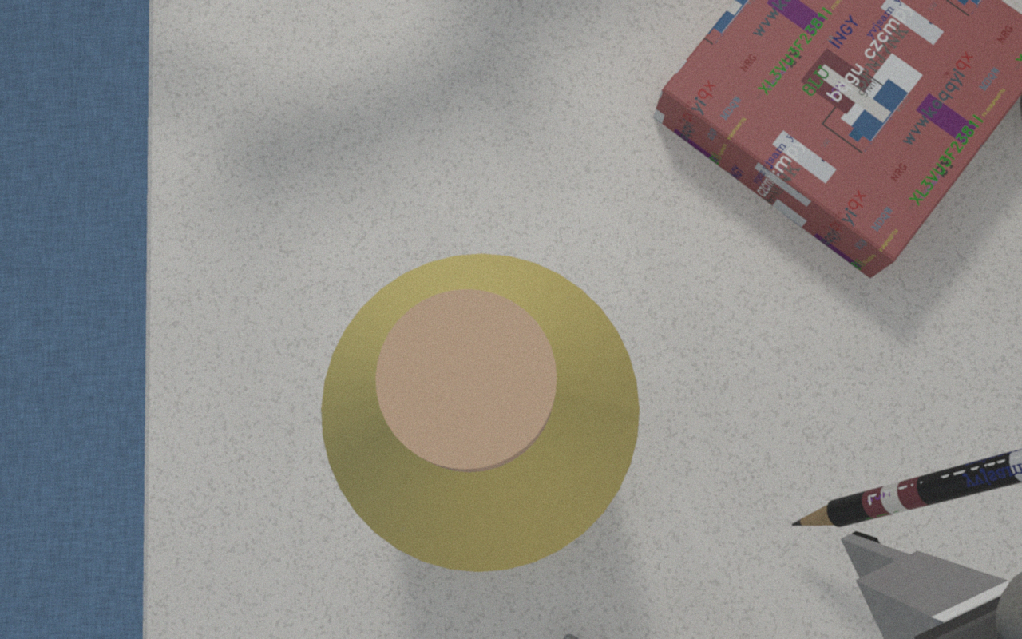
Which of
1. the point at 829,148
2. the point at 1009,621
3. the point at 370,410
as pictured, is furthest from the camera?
the point at 829,148

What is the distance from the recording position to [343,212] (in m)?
0.375

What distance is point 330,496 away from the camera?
359 mm

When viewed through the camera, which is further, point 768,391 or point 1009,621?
point 768,391

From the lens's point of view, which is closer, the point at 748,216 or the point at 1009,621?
the point at 1009,621

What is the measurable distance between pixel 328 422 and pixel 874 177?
0.197m

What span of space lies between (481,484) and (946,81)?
0.226 metres

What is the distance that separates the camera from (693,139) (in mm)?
370

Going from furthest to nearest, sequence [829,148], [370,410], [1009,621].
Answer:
[829,148] > [370,410] > [1009,621]

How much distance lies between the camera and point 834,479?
0.357 meters

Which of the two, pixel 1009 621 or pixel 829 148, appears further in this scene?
pixel 829 148

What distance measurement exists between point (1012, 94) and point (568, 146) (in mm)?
140

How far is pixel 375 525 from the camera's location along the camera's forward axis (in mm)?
234

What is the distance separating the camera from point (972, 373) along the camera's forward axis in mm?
363

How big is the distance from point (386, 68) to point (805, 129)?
0.459 ft

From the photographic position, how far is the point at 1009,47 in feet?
1.160

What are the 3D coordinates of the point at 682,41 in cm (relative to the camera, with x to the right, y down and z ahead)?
(5.8, -9.4, 38.4)

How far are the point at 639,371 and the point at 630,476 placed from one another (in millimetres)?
34

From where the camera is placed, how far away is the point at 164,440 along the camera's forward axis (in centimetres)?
36.3

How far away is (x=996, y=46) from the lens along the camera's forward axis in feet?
1.160

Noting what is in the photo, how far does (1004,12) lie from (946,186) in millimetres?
61

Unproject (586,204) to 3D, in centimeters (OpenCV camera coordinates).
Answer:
(2.5, -3.8, 37.4)

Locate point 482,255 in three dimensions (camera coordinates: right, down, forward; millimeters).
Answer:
(-6, -14, 245)
